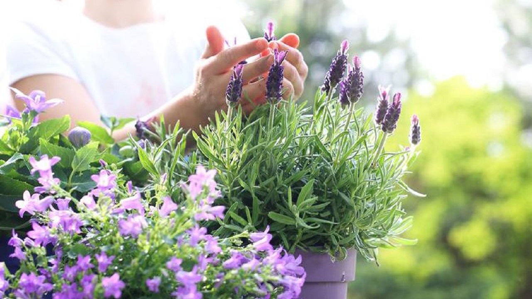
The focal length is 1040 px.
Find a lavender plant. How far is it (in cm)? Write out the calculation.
Pixel: (313, 170)
Endpoints: (195, 160), (419, 194)
Apparent size = √((419 − 195)² + (194 − 160)²) = 227 px
Physical size ≈ 27.0 cm
Depth = focal length × physical size / apparent size = 1040 × 27.0 / 227 = 123.7 cm
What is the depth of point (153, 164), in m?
1.24
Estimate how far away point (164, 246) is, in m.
1.09
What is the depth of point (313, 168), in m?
1.23
